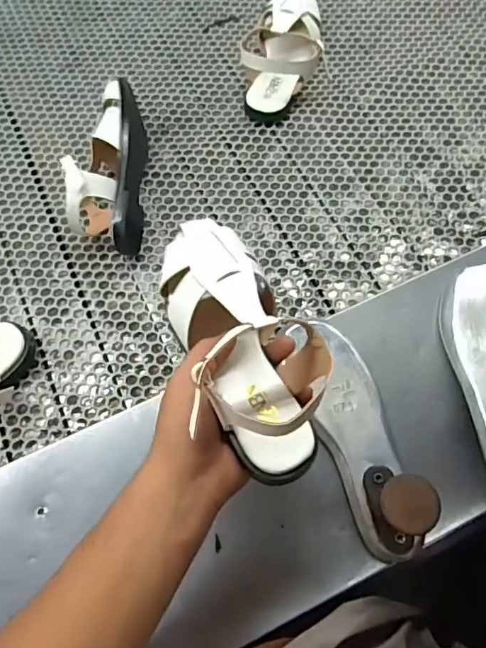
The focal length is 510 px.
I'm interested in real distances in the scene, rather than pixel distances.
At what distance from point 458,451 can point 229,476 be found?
0.867 feet

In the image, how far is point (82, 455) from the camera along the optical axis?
524 mm

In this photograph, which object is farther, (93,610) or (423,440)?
(423,440)

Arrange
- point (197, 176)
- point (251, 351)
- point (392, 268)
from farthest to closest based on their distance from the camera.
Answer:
point (197, 176)
point (392, 268)
point (251, 351)

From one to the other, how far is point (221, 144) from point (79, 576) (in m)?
0.571

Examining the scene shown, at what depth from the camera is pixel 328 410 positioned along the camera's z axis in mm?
528

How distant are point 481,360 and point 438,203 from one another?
24.4 cm

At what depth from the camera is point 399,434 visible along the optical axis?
52.5 cm

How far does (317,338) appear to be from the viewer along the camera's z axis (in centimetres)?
39.5

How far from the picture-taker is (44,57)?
0.812 meters

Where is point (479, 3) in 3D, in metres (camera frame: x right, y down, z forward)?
(0.385, -0.522, 0.830)

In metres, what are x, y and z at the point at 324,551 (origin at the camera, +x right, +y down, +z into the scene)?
(0.079, 0.221, 0.501)

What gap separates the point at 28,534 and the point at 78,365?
0.185m

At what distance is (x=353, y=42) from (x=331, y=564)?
0.750 m

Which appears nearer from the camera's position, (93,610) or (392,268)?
(93,610)

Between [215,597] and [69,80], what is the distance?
75.1 centimetres

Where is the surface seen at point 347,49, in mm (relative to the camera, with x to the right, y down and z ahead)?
(164, -431, 797)

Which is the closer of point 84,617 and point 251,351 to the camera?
point 84,617

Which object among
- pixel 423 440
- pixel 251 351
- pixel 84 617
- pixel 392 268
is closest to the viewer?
pixel 84 617

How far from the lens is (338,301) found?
616 mm

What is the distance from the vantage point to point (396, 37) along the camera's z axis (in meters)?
0.807

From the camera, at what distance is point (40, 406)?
57.5cm

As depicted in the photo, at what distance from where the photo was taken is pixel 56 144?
732mm
